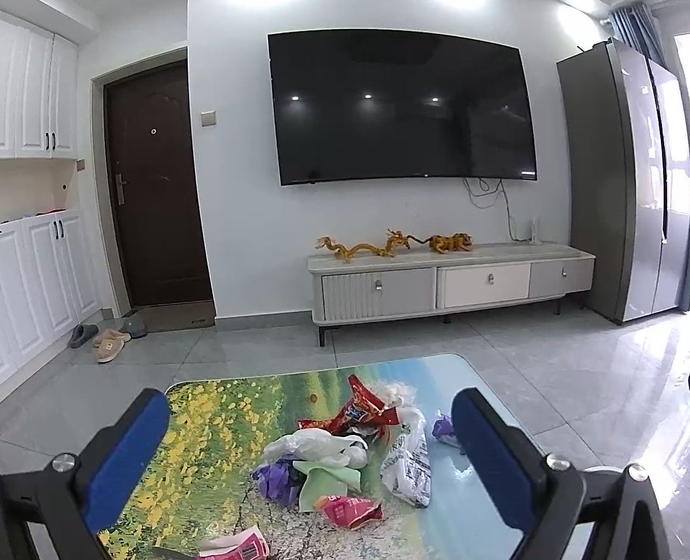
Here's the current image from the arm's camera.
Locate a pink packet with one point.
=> <234, 559>
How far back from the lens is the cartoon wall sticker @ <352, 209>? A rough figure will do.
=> I can't find the cartoon wall sticker in this picture.
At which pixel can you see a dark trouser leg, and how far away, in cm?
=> I can't find the dark trouser leg in this picture.
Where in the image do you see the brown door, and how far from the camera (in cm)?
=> <157, 186>, 225 cm
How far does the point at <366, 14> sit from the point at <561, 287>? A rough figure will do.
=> approximately 201 cm
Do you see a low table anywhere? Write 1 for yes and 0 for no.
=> 1
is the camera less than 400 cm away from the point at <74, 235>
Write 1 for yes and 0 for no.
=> 1
